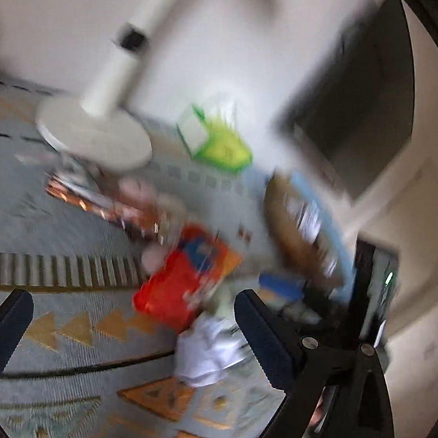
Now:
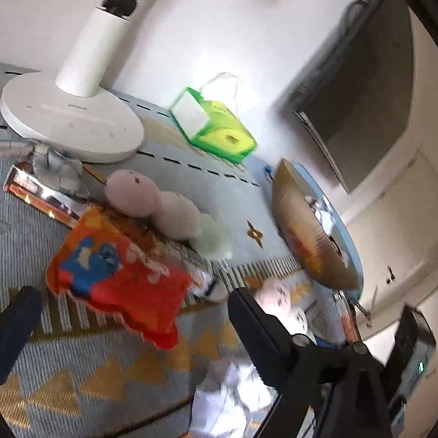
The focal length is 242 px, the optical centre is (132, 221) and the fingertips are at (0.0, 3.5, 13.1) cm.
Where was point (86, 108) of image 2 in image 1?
[106, 128]
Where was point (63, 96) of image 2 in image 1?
[88, 117]
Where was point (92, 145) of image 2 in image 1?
[110, 157]
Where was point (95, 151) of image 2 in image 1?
[112, 162]
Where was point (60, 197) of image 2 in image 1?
[88, 195]
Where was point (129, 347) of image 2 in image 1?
[131, 303]
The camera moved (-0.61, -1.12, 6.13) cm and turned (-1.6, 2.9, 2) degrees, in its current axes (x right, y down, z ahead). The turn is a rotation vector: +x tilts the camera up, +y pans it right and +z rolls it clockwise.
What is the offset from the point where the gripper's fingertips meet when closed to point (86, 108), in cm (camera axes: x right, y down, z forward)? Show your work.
Same point in image 1: (106, 128)
Lens distortion: too large to triangulate
Estimated depth ≈ 22.3 cm
Right of the camera ≈ -4.6 cm
Down from the camera ≈ -11.4 cm
From the fingertips = (right, down, depth) - fingertips = (-4.6, -11.4, 22.3) - (0.0, 3.5, 13.1) = (-4.6, -14.9, 9.2) cm
Between the fingers? no
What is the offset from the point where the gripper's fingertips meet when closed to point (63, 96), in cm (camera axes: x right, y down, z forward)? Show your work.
Same point in image 1: (88, 117)
Lens distortion: too large to triangulate
Estimated depth ≈ 21.7 cm
Right of the camera ≈ -7.0 cm
Down from the camera ≈ -12.8 cm
From the fingertips = (right, down, depth) - fingertips = (-7.0, -12.8, 21.7) - (0.0, 3.5, 13.1) = (-7.0, -16.3, 8.6) cm
Between the fingers? no
